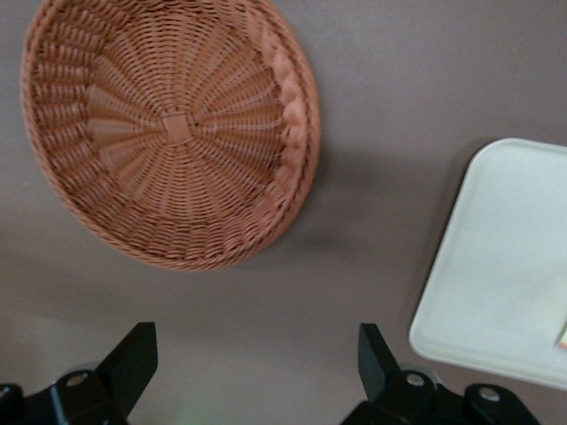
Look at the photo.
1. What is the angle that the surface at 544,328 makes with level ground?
0 degrees
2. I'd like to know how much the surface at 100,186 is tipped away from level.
58 degrees
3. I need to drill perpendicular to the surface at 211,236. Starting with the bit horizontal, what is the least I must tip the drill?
37 degrees
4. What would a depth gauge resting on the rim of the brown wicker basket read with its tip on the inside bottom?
4 cm
